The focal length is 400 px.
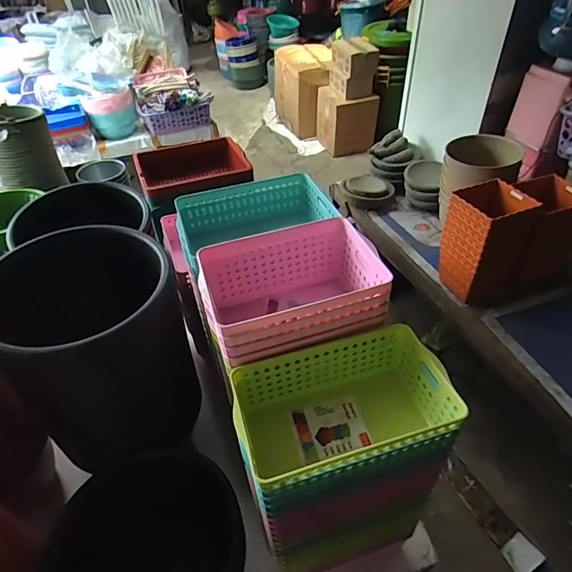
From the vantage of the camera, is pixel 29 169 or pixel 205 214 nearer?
pixel 205 214

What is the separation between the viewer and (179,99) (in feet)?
7.500

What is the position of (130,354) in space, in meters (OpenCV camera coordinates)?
(-0.309, 0.135, 0.797)

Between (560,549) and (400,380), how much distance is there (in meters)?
1.053

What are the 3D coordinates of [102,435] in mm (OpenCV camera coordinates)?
(-346, 282, 759)

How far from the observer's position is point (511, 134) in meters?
1.482

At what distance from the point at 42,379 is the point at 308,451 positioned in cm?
49.0

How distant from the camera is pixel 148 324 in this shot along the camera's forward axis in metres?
0.817

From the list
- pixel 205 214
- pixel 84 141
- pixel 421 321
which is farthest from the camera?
pixel 84 141

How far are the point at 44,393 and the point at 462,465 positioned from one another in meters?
1.341

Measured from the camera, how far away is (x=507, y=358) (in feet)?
3.771

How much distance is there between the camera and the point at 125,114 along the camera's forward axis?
7.599 ft

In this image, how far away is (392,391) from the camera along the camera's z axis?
2.077 feet

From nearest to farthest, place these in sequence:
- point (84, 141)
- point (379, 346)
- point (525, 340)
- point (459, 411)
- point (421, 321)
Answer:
1. point (459, 411)
2. point (379, 346)
3. point (525, 340)
4. point (421, 321)
5. point (84, 141)

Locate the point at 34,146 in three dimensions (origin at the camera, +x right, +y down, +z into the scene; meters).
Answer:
(-0.917, -0.507, 1.467)

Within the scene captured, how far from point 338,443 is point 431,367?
0.169 meters

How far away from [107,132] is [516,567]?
8.768 feet

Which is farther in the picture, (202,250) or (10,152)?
(10,152)

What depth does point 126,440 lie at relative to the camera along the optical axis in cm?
78.1

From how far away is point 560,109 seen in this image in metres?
1.207

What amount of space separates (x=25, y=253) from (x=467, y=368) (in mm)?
1356

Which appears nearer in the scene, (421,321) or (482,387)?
(482,387)

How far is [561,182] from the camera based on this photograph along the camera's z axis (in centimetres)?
125.0
